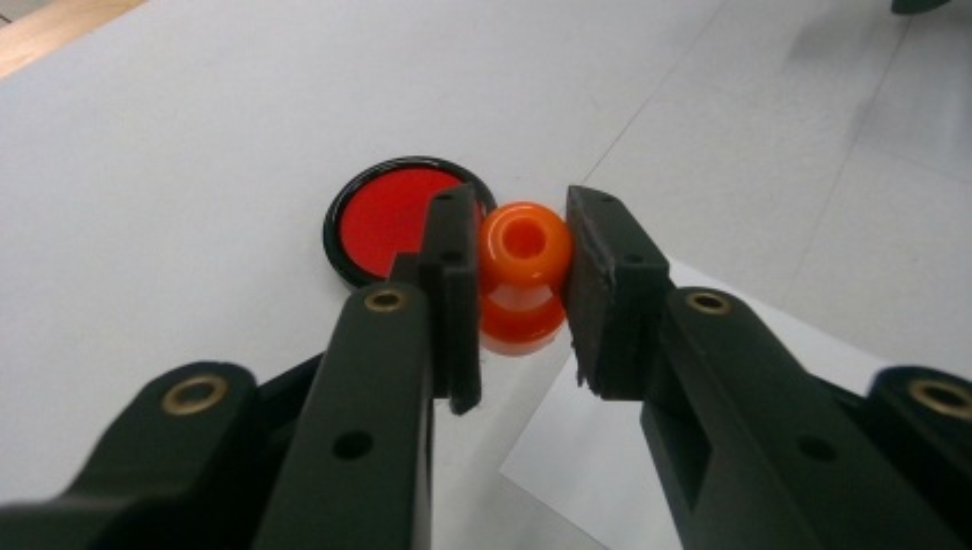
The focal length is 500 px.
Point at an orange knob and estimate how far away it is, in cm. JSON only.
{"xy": [523, 234], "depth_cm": 10.5}
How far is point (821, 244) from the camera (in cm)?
20.0
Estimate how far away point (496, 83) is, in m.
0.257
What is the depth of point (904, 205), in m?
0.209
